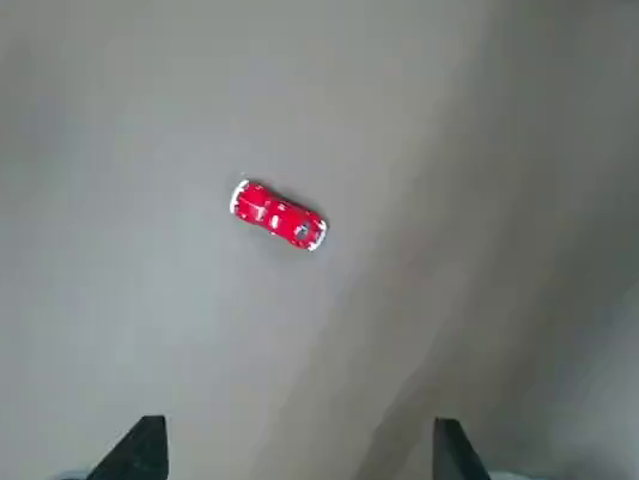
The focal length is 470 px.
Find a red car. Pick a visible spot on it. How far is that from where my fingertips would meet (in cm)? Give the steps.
Where the fingertips would meet: pixel (303, 425), depth ≈ 15.6 cm
Red car: pixel (255, 202), depth ≈ 54.9 cm
Ahead = object depth − fingertip depth = 54.9 − 15.6 = 39.3 cm
Right of the fingertips ≈ -7.7 cm
Down from the fingertips ≈ -13.5 cm
Distance = √(ahead² + right² + down²) = √(39.3² + (-7.7)² + (-13.5)²) = 42.3 cm
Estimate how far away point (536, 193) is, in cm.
56.9
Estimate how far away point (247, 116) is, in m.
0.552
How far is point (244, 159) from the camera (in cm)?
56.1
